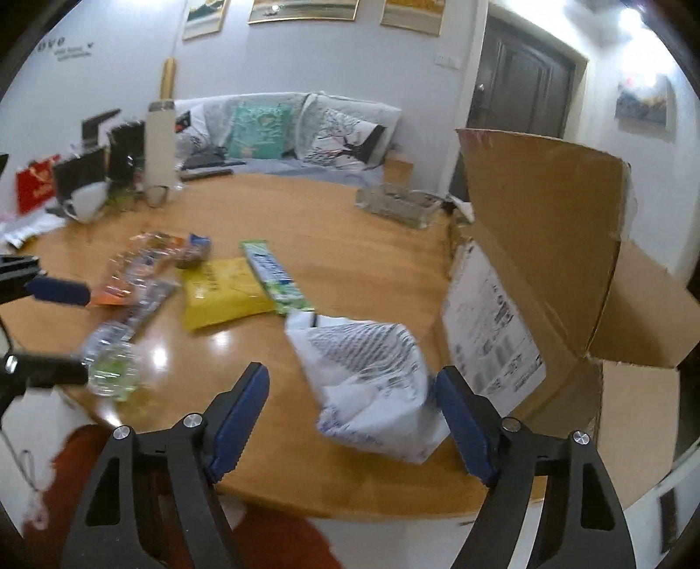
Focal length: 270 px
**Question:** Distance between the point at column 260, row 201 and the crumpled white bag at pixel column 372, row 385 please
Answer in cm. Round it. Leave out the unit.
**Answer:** 45

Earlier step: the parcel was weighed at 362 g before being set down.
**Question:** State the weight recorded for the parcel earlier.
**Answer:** 362 g

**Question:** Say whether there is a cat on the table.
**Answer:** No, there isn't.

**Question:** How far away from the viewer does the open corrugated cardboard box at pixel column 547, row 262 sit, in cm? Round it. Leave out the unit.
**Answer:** 9

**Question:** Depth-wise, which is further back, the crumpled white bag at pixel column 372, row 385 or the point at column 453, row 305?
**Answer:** point at column 453, row 305

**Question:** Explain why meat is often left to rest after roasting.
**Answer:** Resting helps the meat hold on to its juices when it is cut.

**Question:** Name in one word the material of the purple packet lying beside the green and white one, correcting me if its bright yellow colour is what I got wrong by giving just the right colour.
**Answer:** Yellow

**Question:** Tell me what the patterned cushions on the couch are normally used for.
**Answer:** They are used to make sitting or leaning on the couch more comfortable.

